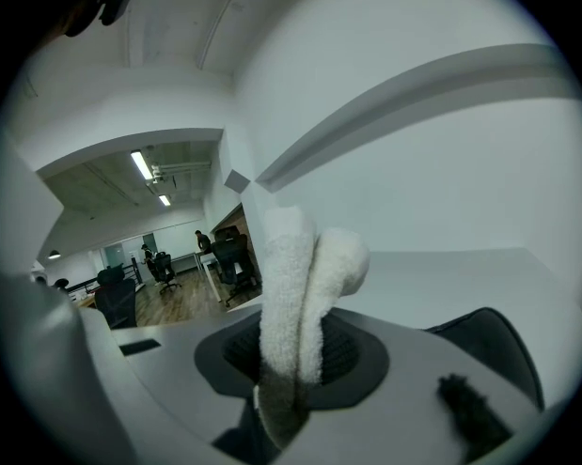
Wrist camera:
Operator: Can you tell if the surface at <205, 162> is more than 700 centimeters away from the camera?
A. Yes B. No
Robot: B
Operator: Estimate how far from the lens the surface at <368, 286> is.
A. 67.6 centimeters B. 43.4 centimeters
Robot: B
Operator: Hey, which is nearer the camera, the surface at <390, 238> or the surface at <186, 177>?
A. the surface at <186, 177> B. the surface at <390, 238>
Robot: B
